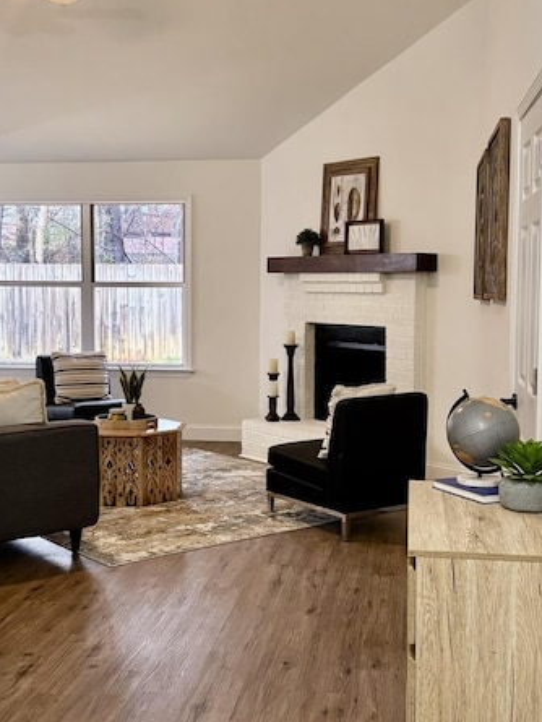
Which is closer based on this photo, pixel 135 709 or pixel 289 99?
pixel 135 709

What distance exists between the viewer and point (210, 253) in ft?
27.4

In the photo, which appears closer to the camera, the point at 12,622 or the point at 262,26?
the point at 12,622

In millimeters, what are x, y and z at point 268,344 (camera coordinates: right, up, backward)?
(-23, 135, -8170)

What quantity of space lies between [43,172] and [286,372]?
281 cm

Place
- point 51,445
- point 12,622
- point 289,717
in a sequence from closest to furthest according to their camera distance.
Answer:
point 289,717
point 12,622
point 51,445

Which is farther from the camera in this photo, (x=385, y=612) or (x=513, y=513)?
(x=385, y=612)

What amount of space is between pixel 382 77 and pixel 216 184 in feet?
5.96

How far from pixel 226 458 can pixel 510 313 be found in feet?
12.1

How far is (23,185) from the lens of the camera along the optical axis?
28.0 feet

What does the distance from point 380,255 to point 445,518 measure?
4.71 meters

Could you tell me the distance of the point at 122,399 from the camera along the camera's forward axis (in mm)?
8089

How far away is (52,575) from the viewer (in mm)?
4578

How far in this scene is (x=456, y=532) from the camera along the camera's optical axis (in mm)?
2266

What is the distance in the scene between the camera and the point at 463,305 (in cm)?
666

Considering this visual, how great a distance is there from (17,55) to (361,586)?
4.41 meters

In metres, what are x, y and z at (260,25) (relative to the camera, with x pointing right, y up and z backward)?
(-0.07, 2.23, -6.52)

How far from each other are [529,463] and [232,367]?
6028mm

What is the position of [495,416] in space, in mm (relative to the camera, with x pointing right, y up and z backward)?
(593, -146, -2621)

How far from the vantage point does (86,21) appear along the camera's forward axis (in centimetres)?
637

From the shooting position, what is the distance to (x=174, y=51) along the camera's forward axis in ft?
22.2

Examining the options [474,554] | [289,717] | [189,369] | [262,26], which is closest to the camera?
[474,554]

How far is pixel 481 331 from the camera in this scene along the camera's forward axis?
598 cm
